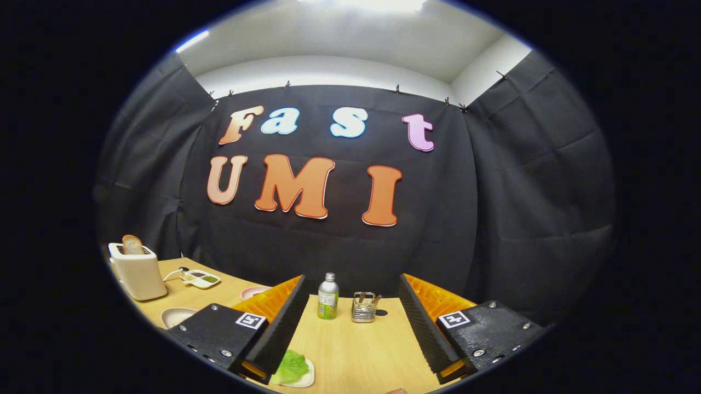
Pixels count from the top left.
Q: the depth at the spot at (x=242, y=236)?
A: 30.0in
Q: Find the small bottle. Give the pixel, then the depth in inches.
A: (x=328, y=296), 17.7in
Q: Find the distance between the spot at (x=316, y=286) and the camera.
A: 28.9in
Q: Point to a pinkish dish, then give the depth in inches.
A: (x=253, y=291), 20.8in
